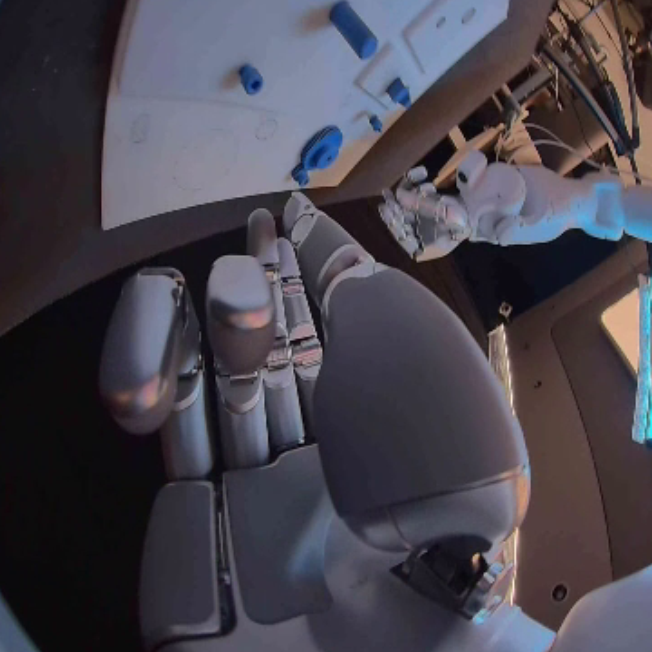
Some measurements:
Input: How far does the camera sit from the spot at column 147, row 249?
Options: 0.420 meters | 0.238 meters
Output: 0.238 meters
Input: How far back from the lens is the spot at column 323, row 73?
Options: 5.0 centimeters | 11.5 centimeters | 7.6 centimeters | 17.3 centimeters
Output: 17.3 centimeters
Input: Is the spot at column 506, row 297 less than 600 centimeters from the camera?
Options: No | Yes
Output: Yes
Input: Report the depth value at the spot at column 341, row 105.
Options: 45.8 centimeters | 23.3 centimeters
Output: 23.3 centimeters
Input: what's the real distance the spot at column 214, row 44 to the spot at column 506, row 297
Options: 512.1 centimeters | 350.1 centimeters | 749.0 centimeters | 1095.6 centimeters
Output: 350.1 centimeters
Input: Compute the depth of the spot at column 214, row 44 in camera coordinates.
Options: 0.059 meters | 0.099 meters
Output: 0.099 meters
